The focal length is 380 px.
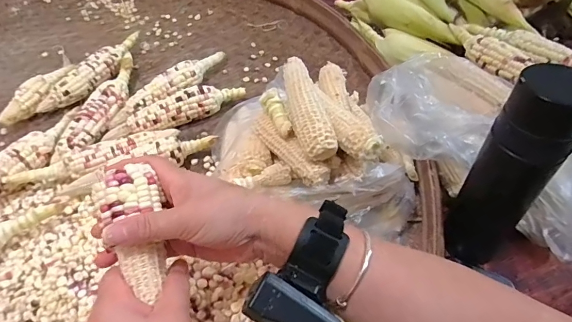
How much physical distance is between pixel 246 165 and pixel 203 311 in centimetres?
15.3

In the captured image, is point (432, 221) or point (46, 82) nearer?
point (432, 221)

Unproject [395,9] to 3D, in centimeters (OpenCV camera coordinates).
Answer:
(20.4, -28.3, 69.8)

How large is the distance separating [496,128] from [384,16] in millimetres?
454

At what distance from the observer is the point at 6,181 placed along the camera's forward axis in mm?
497

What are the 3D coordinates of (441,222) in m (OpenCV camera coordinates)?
(0.165, 0.065, 0.412)

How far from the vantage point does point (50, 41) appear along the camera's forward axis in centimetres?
79.9

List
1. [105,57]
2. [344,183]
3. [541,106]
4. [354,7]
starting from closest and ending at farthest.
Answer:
[541,106] → [344,183] → [105,57] → [354,7]

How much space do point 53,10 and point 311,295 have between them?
93.4 cm

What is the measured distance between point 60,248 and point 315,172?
0.315 metres

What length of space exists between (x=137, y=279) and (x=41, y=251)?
24.4 centimetres

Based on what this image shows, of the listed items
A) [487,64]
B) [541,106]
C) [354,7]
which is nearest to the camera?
[541,106]

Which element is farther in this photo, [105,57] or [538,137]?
[105,57]

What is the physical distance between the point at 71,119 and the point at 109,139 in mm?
72

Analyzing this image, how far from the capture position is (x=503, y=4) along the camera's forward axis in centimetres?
68.2

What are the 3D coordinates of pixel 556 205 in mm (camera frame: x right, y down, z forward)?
(277, 45, 396)

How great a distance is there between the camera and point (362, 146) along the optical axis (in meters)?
0.385

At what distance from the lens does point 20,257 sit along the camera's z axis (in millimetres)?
461

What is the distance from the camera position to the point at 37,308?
419mm

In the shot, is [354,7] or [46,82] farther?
[354,7]

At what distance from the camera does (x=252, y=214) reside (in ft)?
0.970

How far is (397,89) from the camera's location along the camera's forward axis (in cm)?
45.8

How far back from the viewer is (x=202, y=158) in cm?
56.5
